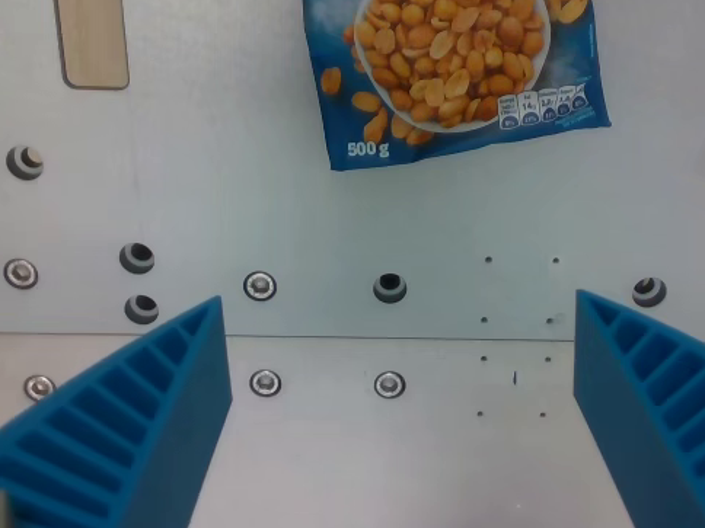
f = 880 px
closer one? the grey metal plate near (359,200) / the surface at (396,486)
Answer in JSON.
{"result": "grey metal plate near (359,200)"}
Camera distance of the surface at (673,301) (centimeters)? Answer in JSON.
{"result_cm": 40.8}
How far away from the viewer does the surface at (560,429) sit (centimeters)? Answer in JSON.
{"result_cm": 44.0}
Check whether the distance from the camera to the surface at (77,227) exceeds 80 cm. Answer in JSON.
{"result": false}
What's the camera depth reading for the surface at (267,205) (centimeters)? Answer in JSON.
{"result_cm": 39.2}
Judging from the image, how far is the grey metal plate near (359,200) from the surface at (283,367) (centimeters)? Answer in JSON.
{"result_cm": 9.5}
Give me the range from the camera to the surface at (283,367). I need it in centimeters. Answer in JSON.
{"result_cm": 42.9}
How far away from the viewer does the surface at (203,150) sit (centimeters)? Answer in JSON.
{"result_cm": 38.2}
